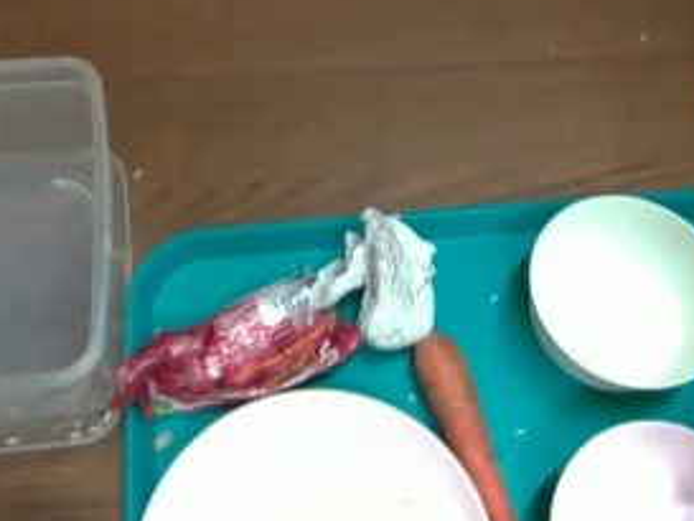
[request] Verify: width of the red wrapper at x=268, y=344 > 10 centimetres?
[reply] No
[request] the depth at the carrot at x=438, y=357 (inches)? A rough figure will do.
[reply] Somewhere near 18 inches.
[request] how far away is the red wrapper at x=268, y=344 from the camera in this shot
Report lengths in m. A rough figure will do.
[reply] Roughly 0.47 metres from the viewpoint.
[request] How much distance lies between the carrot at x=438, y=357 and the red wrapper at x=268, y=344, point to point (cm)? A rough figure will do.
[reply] Somewhere around 10 centimetres.
